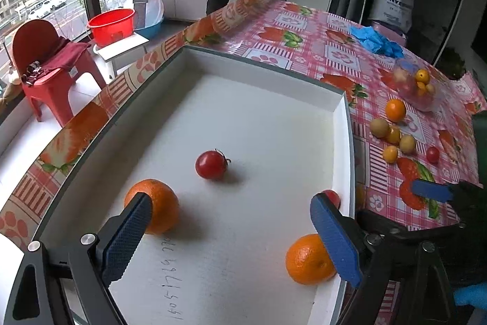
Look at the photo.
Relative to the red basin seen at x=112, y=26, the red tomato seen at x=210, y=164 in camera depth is closer.
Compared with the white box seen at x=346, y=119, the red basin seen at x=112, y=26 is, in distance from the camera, farther.
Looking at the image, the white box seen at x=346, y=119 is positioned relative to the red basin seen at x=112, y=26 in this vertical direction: down.
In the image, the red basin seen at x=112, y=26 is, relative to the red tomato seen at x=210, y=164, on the left.
